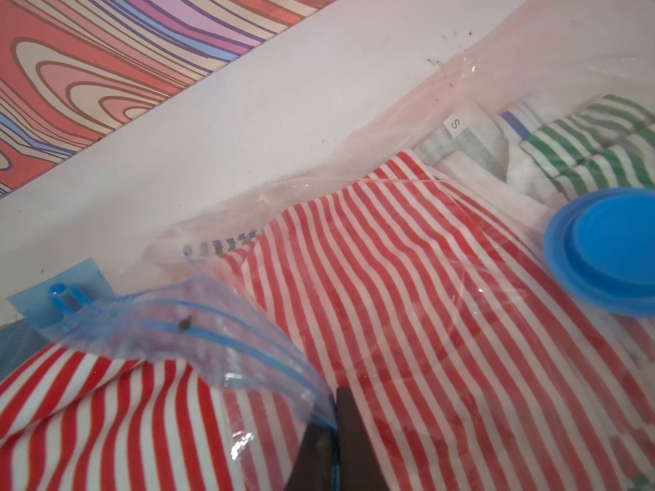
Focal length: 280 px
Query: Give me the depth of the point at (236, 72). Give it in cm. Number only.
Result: 35.6
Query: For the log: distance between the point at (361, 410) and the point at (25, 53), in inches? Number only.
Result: 19.8
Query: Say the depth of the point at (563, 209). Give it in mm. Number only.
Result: 149
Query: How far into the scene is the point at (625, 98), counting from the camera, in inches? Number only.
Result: 7.1
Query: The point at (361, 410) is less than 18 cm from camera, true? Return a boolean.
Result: True
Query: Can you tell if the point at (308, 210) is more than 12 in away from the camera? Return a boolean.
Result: False
